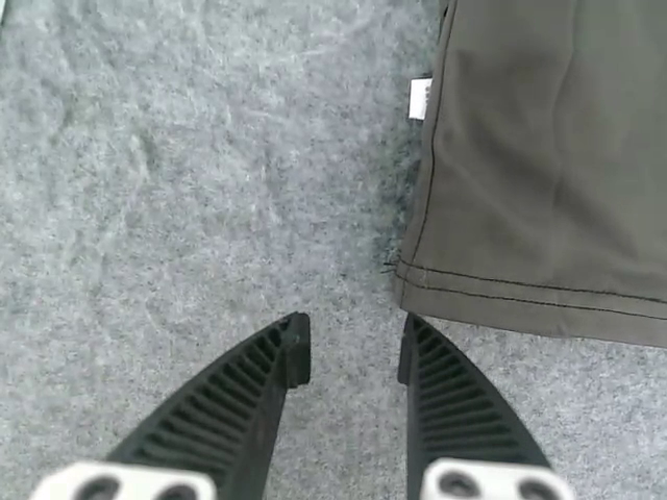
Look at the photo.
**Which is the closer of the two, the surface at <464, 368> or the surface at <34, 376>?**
The surface at <464, 368>, it seems.

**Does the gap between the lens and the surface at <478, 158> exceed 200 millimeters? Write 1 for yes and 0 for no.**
0

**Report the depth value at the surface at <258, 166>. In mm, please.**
That's 185 millimeters.

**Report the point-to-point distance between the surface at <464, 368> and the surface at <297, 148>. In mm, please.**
roughly 112 millimeters

